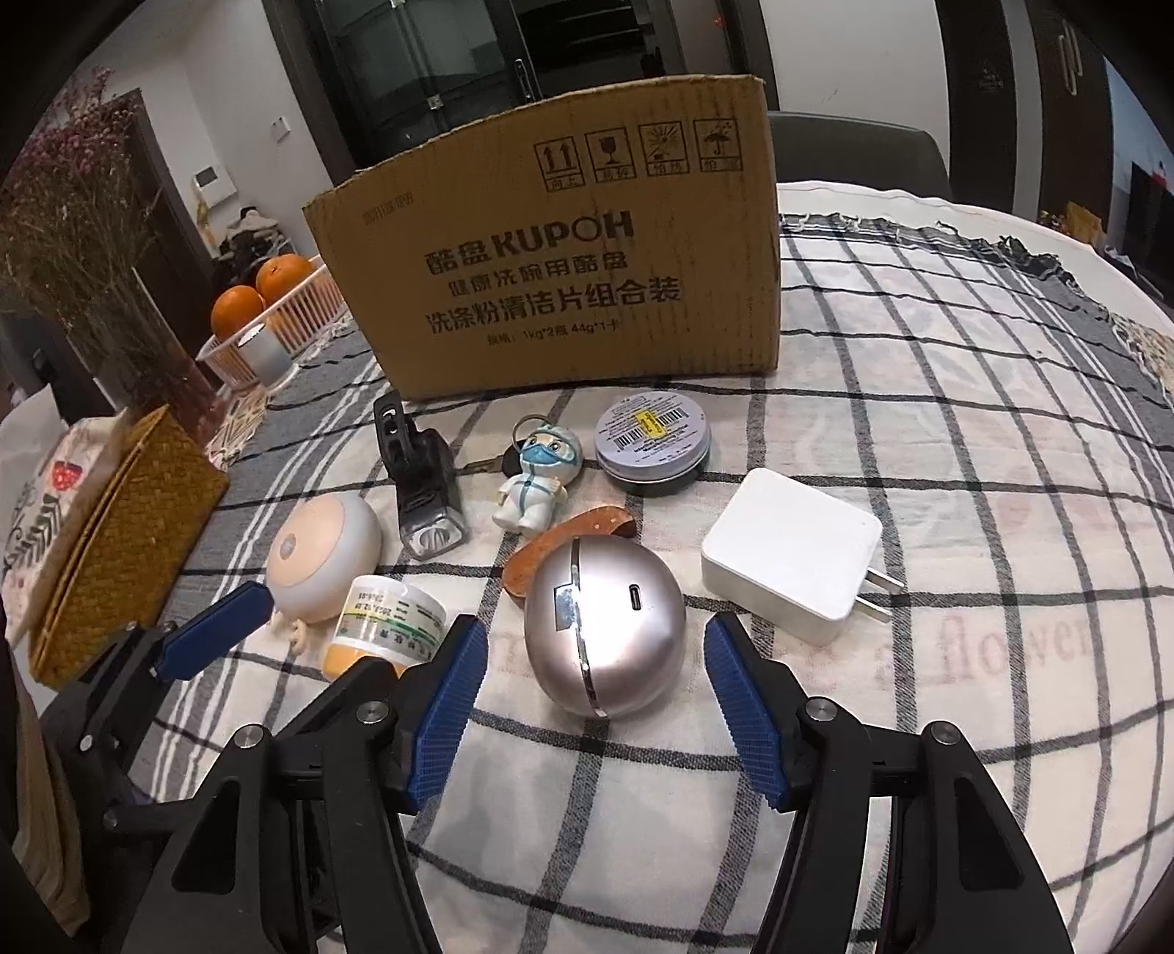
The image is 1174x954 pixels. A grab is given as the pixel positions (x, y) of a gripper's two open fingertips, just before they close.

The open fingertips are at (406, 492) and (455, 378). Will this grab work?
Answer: No

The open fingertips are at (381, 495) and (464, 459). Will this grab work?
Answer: Yes

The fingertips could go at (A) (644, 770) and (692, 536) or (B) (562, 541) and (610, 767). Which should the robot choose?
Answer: B

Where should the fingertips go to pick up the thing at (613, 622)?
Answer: [[514, 621], [716, 655]]

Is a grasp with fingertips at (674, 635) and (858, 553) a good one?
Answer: No

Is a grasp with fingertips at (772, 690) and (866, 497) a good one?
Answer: Yes

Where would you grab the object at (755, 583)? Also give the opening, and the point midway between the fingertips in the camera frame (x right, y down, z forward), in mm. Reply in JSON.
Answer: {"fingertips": [[700, 520], [882, 609]], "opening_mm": 77, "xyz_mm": [69, 20, 149]}

